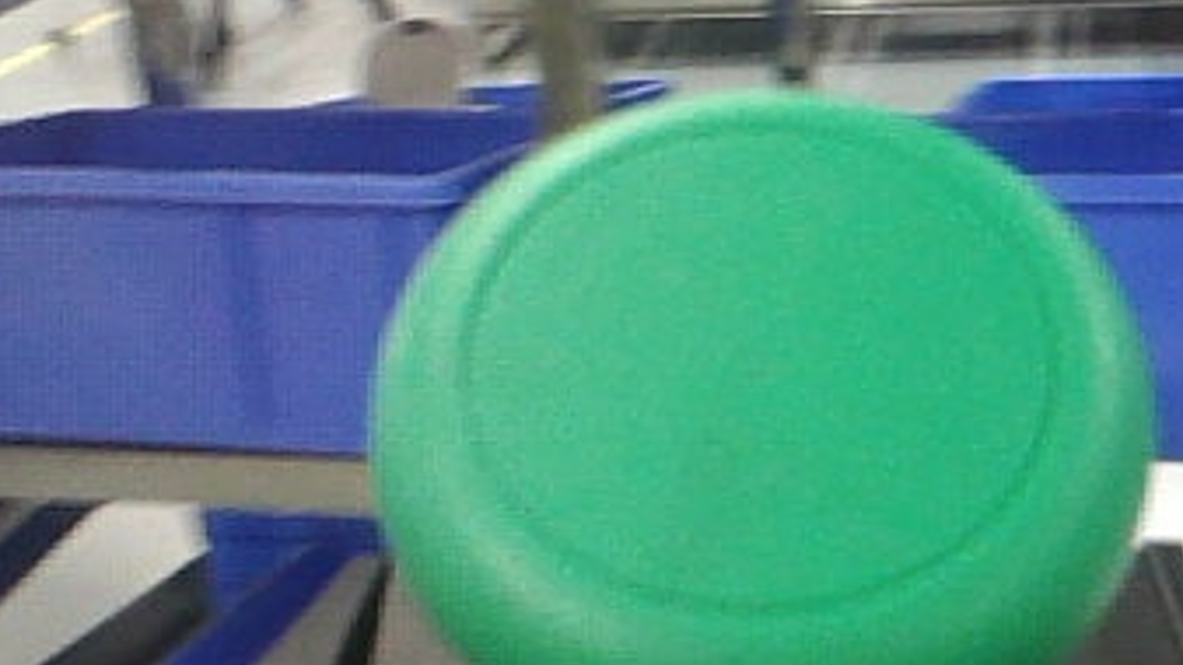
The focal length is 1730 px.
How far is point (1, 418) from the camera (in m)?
1.10
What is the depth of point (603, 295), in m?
0.09
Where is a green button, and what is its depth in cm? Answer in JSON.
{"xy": [761, 428], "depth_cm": 8.1}
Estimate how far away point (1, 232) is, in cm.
106.0
